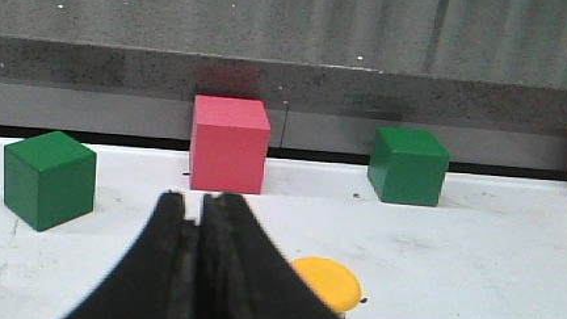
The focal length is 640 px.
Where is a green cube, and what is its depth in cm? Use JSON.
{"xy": [47, 168], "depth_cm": 43.9}
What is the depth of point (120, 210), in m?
0.488
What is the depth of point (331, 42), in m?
0.638
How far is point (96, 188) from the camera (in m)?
0.514
